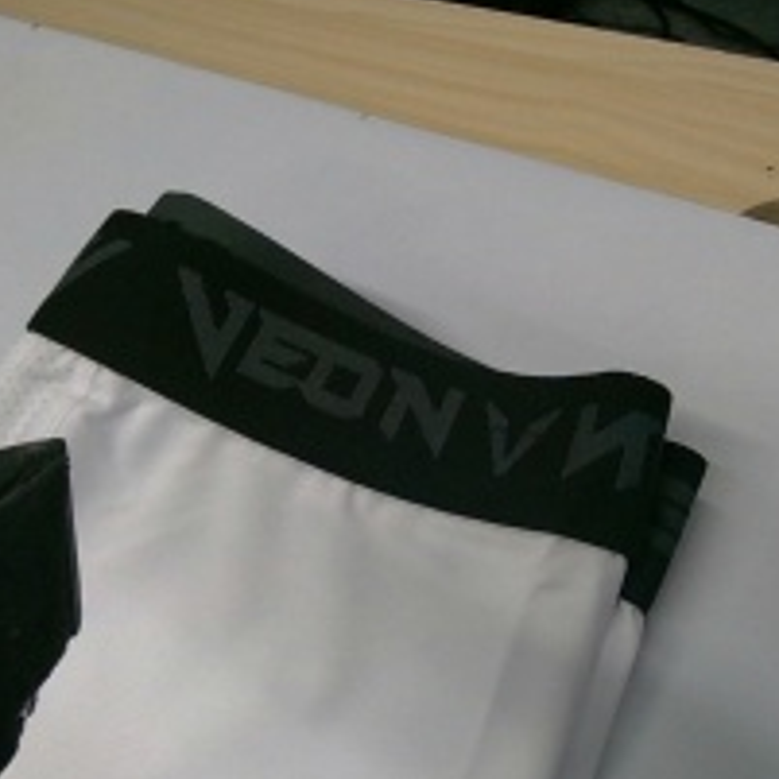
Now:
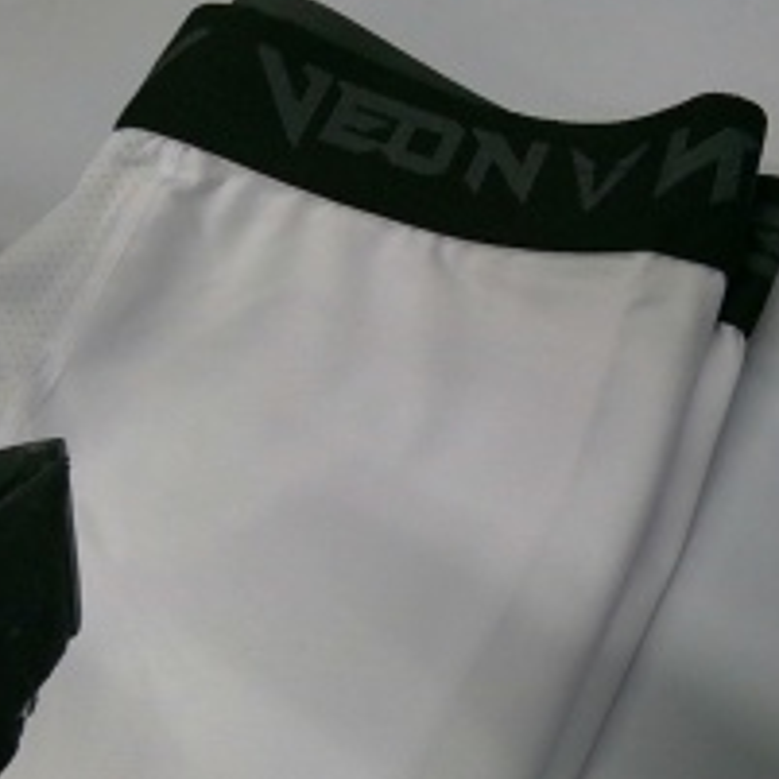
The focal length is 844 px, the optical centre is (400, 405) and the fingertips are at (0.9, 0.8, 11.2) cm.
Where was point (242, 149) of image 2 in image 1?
[158, 376]
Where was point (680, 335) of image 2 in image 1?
[581, 623]
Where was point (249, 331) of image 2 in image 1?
[157, 556]
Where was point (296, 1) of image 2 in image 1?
[218, 218]
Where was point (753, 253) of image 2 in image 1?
[655, 528]
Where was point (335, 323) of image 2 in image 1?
[244, 559]
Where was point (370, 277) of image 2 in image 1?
[281, 519]
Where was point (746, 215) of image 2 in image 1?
[648, 492]
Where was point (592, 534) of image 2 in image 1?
out of view
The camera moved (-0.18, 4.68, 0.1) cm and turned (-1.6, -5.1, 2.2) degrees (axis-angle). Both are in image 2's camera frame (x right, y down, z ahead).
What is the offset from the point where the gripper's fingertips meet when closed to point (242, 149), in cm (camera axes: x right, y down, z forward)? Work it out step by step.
Same point in image 1: (158, 376)
Lens distortion: small
Without the rotation = (158, 376) rotated by (1.6, 5.1, -2.2) degrees = (236, 361)
Parallax in y = 361 - 149 = 212 px
Pixels from centre = 361 - 405 = -44 px
Depth = (focal length * move down - pixels from centre * move ahead) / parallax = (844 * 4.68 - (-44) * 0.1) / 212 = (3949.92 - (-4.4)) / 212 = 3954.32 / 212 = 18.7 cm
Right of the camera = (x - centre x) * depth / focal length = (242 - 400) * 18.7 / 844 = -3.5 cm
Down from the camera = (y - centre y) * depth / focal length = (149 - 405) * 18.7 / 844 = -5.7 cm
From the fingertips = (right, down, depth) - fingertips = (-3.5, -5.7, 18.7) - (0.9, 0.8, 11.2) = (-4.4, -6.5, 7.5) cm
Between the fingers? no
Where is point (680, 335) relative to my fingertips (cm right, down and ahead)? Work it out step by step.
Same point in image 1: (581, 623)
Lens distortion: small
Without the rotation = (581, 623) rotated by (1.6, 5.1, -2.2) degrees = (668, 594)
Parallax in y = 594 - 335 = 259 px
Pixels from centre = 594 - 405 = 189 px
Depth = (focal length * move down - pixels from centre * move ahead) / parallax = (844 * 4.68 - 189 * 0.1) / 259 = (3949.92 - 18.9) / 259 = 3931.02 / 259 = 15.2 cm
Right of the camera = (x - centre x) * depth / focal length = (680 - 400) * 15.2 / 844 = 5.0 cm
Down from the camera = (y - centre y) * depth / focal length = (335 - 405) * 15.2 / 844 = -1.3 cm
From the fingertips = (right, down, depth) - fingertips = (5.0, -1.3, 15.2) - (0.9, 0.8, 11.2) = (4.1, -2.1, 4.0) cm
Between the fingers? no
